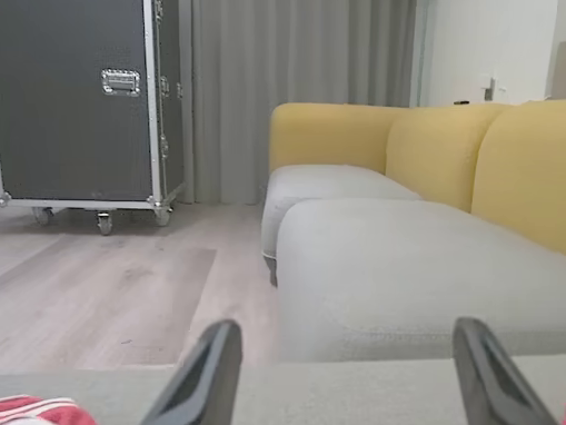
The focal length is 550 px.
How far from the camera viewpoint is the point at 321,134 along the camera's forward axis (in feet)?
9.68

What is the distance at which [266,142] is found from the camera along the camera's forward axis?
3814mm

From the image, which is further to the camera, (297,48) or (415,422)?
(297,48)

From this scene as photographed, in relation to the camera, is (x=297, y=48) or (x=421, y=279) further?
(x=297, y=48)

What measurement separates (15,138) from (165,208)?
0.71 metres

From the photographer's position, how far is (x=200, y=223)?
3080 mm

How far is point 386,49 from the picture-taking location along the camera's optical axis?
12.450 feet

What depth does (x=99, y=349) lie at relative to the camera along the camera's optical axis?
1.40 m

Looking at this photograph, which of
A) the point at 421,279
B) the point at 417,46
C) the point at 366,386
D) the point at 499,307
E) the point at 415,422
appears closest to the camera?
the point at 415,422

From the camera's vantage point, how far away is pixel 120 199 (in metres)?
2.68

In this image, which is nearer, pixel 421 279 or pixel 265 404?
pixel 265 404

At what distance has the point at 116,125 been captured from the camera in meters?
2.63

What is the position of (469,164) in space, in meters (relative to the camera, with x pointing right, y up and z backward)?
(0.614, 0.160, -1.772)

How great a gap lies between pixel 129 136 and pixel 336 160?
1.03 metres

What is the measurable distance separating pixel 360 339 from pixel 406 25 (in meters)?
3.50

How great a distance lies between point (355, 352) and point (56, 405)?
1.309ft

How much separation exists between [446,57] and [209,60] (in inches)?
59.70

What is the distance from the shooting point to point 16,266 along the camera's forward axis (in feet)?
7.02

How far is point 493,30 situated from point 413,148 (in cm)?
62.2

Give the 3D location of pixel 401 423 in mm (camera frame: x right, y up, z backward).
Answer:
(82, -146, -356)

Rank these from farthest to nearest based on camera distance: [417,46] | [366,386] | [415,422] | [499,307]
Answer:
[417,46]
[499,307]
[366,386]
[415,422]

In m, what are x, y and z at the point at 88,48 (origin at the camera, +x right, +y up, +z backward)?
(-0.831, 0.699, -2.569)

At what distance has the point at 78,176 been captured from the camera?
2654 millimetres
